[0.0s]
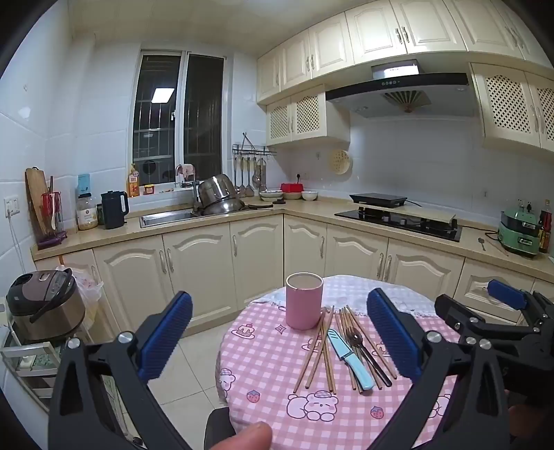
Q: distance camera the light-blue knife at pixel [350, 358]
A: ~33 centimeters
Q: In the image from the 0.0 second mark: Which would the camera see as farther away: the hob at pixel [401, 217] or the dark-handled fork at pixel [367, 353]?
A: the hob
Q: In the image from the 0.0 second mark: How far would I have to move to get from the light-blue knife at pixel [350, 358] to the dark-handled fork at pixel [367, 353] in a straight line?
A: ~4 centimeters
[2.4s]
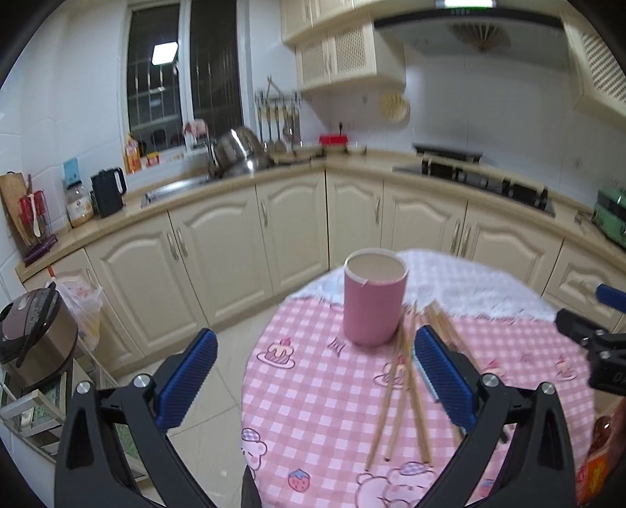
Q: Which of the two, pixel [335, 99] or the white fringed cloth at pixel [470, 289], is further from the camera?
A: pixel [335, 99]
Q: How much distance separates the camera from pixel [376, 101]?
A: ~140 centimeters
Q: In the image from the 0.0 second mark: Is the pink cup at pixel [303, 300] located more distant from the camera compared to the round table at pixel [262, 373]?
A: yes
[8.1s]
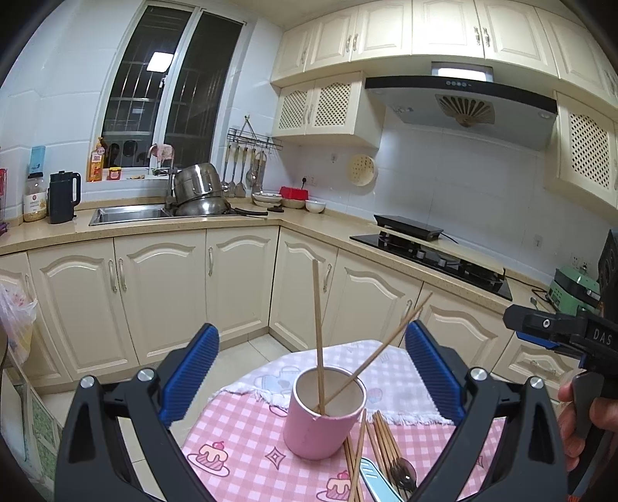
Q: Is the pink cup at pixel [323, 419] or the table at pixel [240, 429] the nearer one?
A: the pink cup
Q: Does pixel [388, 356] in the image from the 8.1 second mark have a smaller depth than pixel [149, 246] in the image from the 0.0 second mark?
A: yes
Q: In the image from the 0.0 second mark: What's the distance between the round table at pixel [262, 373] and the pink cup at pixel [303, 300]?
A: ~17 centimeters
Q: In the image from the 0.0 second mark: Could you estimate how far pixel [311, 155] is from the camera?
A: ~198 centimeters
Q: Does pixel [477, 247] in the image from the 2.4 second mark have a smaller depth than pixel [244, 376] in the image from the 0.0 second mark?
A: no
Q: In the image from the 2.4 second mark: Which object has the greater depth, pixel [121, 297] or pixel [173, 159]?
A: pixel [173, 159]
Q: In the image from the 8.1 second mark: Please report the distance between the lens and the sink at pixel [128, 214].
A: ~92 centimeters
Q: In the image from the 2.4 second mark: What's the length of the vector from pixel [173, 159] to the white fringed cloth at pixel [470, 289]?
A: ~165 centimeters
